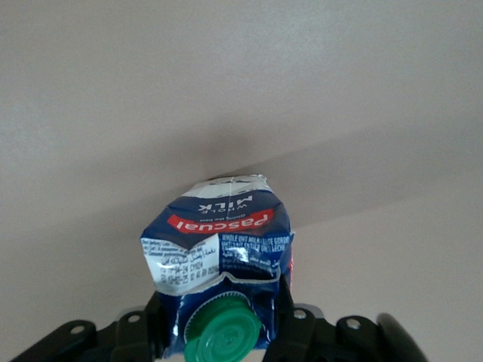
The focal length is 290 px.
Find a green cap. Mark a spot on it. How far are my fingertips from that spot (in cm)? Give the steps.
Where the fingertips would meet: pixel (224, 288), depth ≈ 16.4 cm
Green cap: pixel (222, 332), depth ≈ 12.1 cm
Forward = object depth - fingertip depth = 12.1 - 16.4 = -4.3 cm
Right of the fingertips ≈ 0.2 cm
Down from the fingertips ≈ 0.3 cm
Distance = √(forward² + right² + down²) = √((-4.3)² + 0.2² + 0.3²) = 4.3 cm
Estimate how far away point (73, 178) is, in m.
0.32
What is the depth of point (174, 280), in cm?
12.6
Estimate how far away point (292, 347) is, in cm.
9.0
